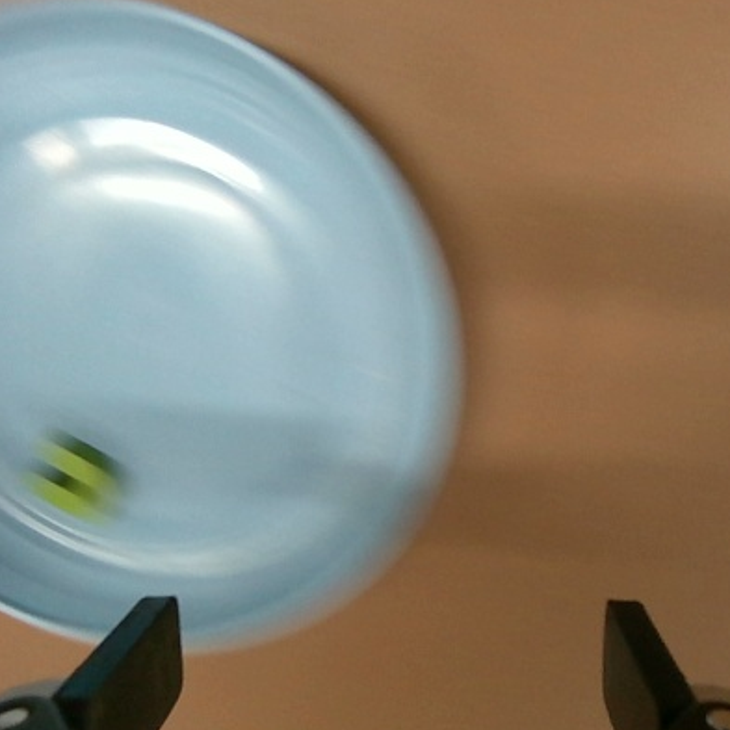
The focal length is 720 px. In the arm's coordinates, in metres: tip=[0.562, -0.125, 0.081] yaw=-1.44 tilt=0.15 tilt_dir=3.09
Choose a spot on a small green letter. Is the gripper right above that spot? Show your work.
Small green letter: at (75, 472)
Going straight down, the gripper lands at: (410, 513)
Gap right in the picture ≈ -0.114 m
Gap up in the picture ≈ 0.011 m
Picture right, in the arm's axes = (cos(yaw), sin(yaw)) = (cos(-1.44), sin(-1.44)) = (0.130, -0.991)
Picture up, in the arm's axes = (-sin(yaw), cos(yaw)) = (0.991, 0.130)
Move = gap right × picture right + gap up × picture up = -0.114 × (0.130, -0.991) + 0.011 × (0.991, 0.130) = (-0.004, 0.114) m
Target = tip + move = (0.562, -0.125) + (-0.004, 0.114) = (0.558, -0.011) m
Distance to move = √((-0.004)² + 0.114²) = 0.114 m
Lined up (within 0.02 m)? 0.114 ≥ 0.02, so no
